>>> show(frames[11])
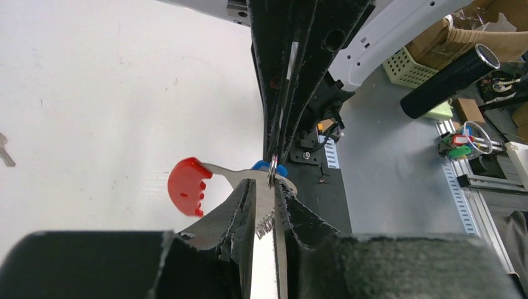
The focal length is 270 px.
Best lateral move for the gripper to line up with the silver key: left.
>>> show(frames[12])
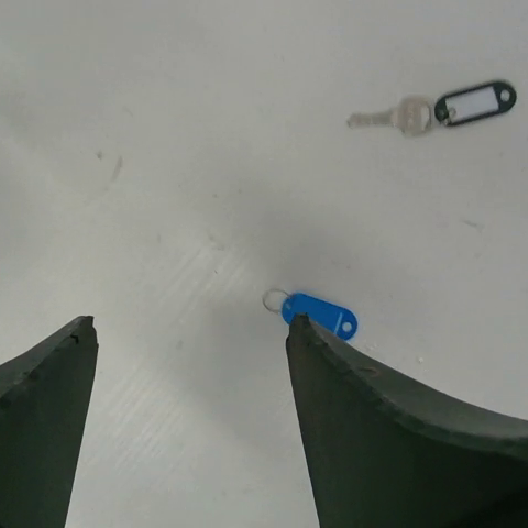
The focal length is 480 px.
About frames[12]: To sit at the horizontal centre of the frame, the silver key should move left.
